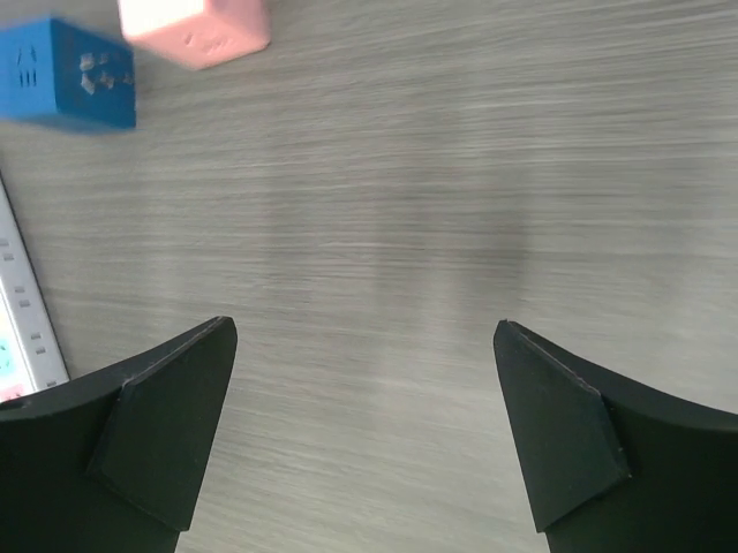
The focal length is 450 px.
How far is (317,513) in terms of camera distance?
306 mm

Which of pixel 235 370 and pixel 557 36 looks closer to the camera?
pixel 557 36

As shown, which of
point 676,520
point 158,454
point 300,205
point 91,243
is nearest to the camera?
point 676,520

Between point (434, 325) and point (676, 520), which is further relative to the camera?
point (434, 325)

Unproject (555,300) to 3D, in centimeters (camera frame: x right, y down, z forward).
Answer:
(9.8, 1.3, 23.8)

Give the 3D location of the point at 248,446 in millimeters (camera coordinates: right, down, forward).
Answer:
(-88, 122, 322)

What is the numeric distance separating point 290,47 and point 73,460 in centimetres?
27.2

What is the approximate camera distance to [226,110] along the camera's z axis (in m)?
0.303

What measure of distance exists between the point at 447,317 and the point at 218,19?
21.1 cm

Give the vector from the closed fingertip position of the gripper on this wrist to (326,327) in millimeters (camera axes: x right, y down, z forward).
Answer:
(-25, 15, 141)

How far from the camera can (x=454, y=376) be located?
0.262 m

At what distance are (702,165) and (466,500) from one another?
0.217 m

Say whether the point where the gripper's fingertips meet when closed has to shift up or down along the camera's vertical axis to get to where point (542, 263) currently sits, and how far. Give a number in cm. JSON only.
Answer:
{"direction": "up", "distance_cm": 2.5}

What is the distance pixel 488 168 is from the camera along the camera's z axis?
24.5cm

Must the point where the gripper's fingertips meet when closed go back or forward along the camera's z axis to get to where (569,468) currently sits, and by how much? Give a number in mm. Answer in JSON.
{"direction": "back", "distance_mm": 56}

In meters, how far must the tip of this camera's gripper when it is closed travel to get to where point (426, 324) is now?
0.122

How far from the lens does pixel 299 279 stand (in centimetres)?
29.4

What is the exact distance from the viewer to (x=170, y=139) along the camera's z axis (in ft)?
1.059

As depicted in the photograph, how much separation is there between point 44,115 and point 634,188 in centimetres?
35.0

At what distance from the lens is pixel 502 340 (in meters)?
0.143

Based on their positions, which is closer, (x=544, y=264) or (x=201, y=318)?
(x=544, y=264)

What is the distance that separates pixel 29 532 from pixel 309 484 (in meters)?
0.262

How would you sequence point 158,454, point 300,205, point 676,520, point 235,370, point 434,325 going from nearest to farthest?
point 676,520 → point 158,454 → point 434,325 → point 300,205 → point 235,370

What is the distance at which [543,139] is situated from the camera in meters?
0.233

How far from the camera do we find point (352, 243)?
0.912 feet

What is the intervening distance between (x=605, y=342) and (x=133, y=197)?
0.334 meters

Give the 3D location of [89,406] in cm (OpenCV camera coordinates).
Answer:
(-4.7, 2.2, 7.5)
